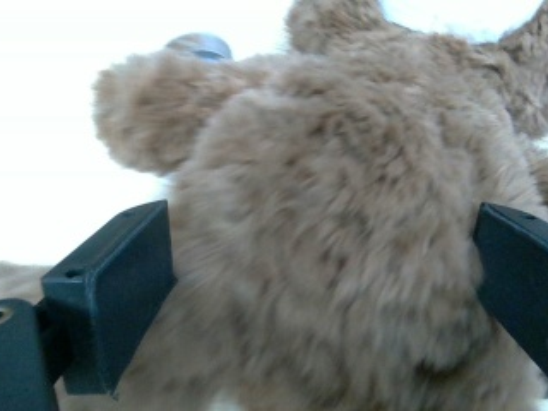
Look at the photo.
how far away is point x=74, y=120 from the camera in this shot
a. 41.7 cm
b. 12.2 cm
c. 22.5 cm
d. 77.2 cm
c.
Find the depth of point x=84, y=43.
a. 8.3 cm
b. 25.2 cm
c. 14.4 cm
b.
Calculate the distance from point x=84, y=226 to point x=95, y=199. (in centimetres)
1.6 cm
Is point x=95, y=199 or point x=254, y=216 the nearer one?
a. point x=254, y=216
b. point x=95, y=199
a.
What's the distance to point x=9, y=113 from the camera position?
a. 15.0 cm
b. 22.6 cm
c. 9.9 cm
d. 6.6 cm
b.
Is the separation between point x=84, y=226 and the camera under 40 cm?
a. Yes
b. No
a.
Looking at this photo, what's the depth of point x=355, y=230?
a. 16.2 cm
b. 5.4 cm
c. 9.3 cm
c.
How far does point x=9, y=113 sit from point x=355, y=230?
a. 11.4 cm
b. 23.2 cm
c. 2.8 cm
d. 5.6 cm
b.
